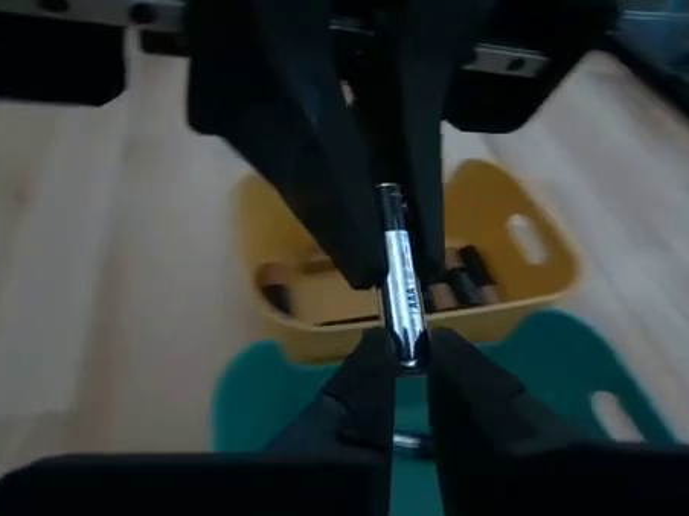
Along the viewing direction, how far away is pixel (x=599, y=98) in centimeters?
50.8 centimetres
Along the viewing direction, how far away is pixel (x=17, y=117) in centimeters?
35.0 centimetres
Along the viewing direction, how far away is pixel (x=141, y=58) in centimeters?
43.2 centimetres
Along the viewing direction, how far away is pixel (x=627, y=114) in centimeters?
48.9 centimetres
